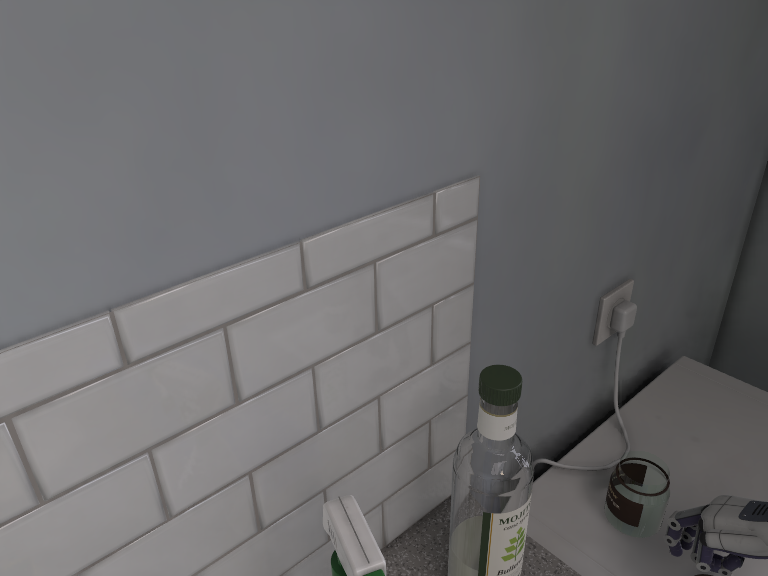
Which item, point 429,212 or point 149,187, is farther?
point 429,212

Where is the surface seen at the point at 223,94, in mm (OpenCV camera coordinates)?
(-106, -128, 418)

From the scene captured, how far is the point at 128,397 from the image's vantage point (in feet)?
1.463

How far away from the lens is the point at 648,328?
3.616ft

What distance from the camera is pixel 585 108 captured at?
71.7 centimetres

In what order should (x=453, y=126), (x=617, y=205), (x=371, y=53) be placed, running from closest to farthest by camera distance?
(x=371, y=53)
(x=453, y=126)
(x=617, y=205)

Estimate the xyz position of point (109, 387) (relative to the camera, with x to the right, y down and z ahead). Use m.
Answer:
(-0.187, 0.068, 0.433)

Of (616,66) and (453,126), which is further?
(616,66)

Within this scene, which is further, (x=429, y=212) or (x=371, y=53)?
(x=429, y=212)

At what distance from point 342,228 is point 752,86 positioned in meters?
0.849

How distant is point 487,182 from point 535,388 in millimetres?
364

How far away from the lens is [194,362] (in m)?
0.473

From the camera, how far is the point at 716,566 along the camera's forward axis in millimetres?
671

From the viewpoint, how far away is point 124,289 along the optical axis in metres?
0.421

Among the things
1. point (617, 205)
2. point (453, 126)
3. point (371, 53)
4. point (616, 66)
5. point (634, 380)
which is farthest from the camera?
point (634, 380)

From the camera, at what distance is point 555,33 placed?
631 millimetres

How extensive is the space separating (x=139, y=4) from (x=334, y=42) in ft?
0.471

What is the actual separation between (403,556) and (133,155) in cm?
56.3

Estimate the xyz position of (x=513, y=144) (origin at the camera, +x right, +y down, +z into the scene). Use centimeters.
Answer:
(13.3, -14.7, 65.1)

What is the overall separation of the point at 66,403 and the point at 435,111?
1.216 ft

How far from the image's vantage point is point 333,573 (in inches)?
18.93

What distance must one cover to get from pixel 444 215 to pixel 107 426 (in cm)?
34.4

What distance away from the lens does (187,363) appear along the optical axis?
0.469 meters
